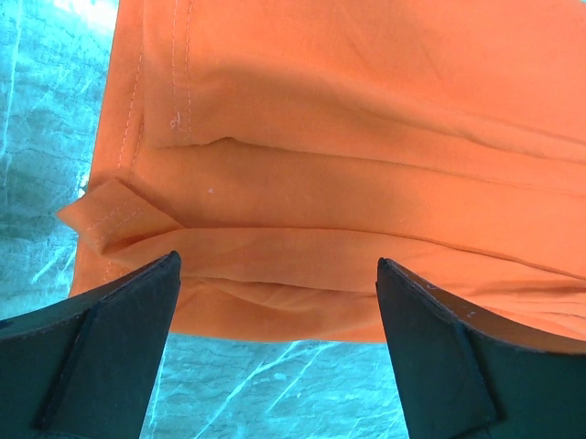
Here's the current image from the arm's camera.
nearer to lens (the spot at pixel <328, 383> / the spot at pixel <309, 273>) ... The spot at pixel <309, 273>
camera range to the spot at pixel <86, 367> ... 0.082 metres
closer to viewer the spot at pixel <109, 396> vs the spot at pixel <563, 327> ... The spot at pixel <109, 396>
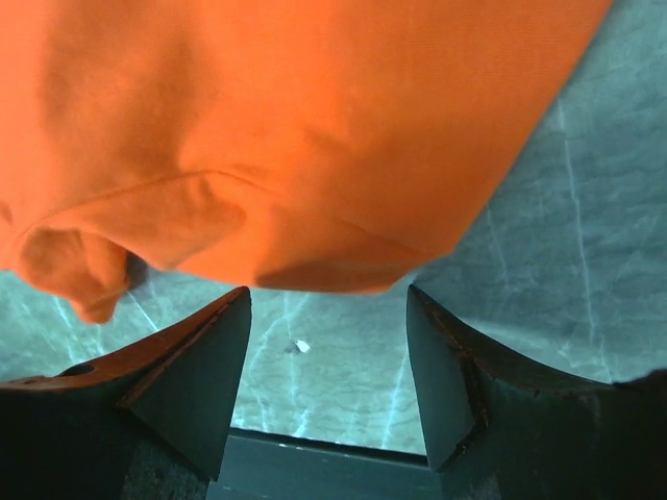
nearer to lens (the spot at pixel <649, 151> / the spot at pixel <353, 291>) ... The spot at pixel <649, 151>
camera range to the spot at pixel <265, 435> ... 0.247 metres
closer to viewer the spot at pixel <538, 50> vs the spot at pixel <188, 104> ... The spot at pixel <538, 50>
